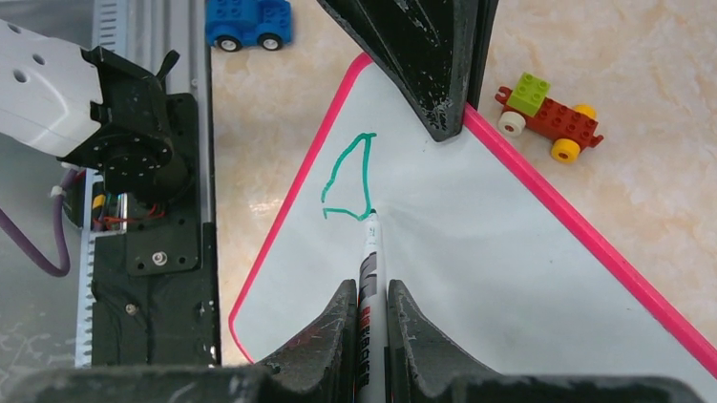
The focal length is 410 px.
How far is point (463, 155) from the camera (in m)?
0.165
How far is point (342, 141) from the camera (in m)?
0.203
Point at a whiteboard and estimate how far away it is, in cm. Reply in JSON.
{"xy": [525, 286], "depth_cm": 16.7}
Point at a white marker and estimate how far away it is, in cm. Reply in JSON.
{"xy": [373, 396], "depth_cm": 10.0}
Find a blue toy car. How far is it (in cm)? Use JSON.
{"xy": [247, 23], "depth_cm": 45.0}
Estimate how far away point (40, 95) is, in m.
0.255
